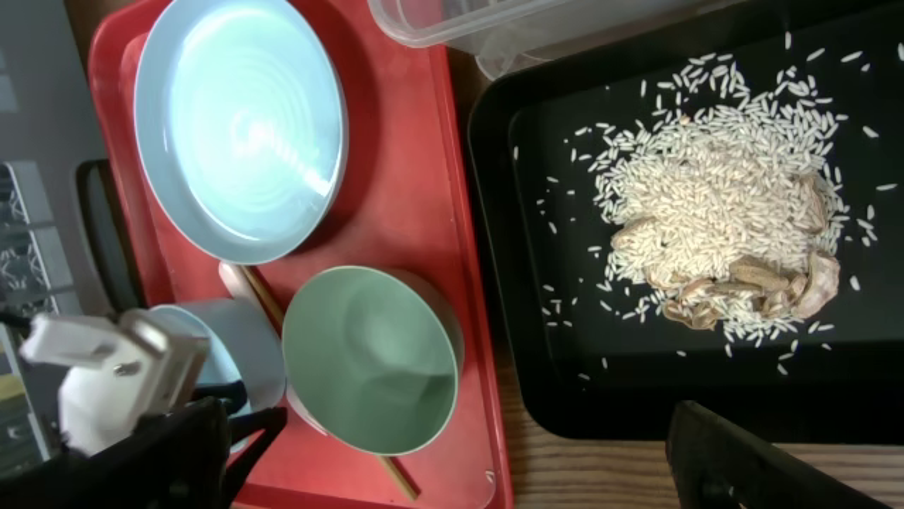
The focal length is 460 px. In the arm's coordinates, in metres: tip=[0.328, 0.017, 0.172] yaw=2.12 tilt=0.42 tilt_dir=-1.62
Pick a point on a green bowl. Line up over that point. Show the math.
Green bowl: at (372, 331)
Where the gripper would land: (560, 257)
Error right in the image: about -0.125 m
Error up in the image: about -0.062 m
Image right, in the arm's axes = (cos(yaw), sin(yaw)) = (cos(2.12), sin(2.12)) = (-0.522, 0.853)
Image up, in the arm's axes = (-sin(yaw), cos(yaw)) = (-0.853, -0.522)
Move = error right * image right + error up * image up = -0.125 * (-0.522, 0.853) + (-0.062) * (-0.853, -0.522) = (0.118, -0.074) m
Goal = tip + move = (0.328, 0.017) + (0.118, -0.074) = (0.446, -0.057) m
Length of the move = sqrt(0.118^2 + (-0.074)^2) = 0.139 m
Lined up before moving (within 0.02 m)? 0.139 >= 0.02, so no
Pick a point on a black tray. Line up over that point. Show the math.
Black tray: at (829, 403)
Where the gripper would land: (560, 257)
Error right in the image: about 0.131 m
Error up in the image: about -0.059 m
Image right, in the arm's axes = (cos(yaw), sin(yaw)) = (cos(2.12), sin(2.12)) = (-0.522, 0.853)
Image up, in the arm's axes = (-sin(yaw), cos(yaw)) = (-0.853, -0.522)
Move = error right * image right + error up * image up = 0.131 * (-0.522, 0.853) + (-0.059) * (-0.853, -0.522) = (-0.018, 0.143) m
Goal = tip + move = (0.328, 0.017) + (-0.018, 0.143) = (0.310, 0.160) m
Length of the move = sqrt((-0.018)^2 + 0.143^2) = 0.144 m
Lined up before moving (within 0.02 m)? 0.144 >= 0.02, so no
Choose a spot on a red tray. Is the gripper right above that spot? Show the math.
Red tray: at (397, 224)
Where the gripper would land: (560, 257)
Error right in the image: about -0.104 m
Error up in the image: about 0.013 m
Image right, in the arm's axes = (cos(yaw), sin(yaw)) = (cos(2.12), sin(2.12)) = (-0.522, 0.853)
Image up, in the arm's axes = (-sin(yaw), cos(yaw)) = (-0.853, -0.522)
Move = error right * image right + error up * image up = -0.104 * (-0.522, 0.853) + 0.013 * (-0.853, -0.522) = (0.043, -0.095) m
Goal = tip + move = (0.328, 0.017) + (0.043, -0.095) = (0.371, -0.078) m
Length of the move = sqrt(0.043^2 + (-0.095)^2) = 0.104 m
Lined up (within 0.02 m)? 0.104 >= 0.02, so no
